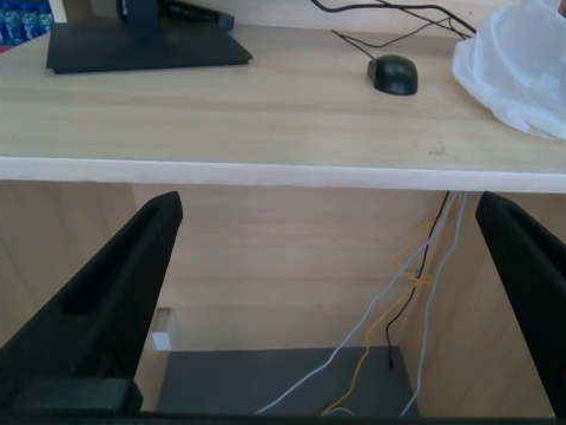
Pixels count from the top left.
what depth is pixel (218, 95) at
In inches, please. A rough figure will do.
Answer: The camera is 16 inches from pixel (218, 95).
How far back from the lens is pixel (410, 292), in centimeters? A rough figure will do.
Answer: The depth is 104 centimeters.
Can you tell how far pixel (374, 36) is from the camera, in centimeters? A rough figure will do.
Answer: Its depth is about 64 centimeters.
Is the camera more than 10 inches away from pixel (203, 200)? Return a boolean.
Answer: true
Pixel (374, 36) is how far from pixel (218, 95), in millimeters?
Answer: Somewhere around 363 millimeters.
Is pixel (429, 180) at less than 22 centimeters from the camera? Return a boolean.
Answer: false
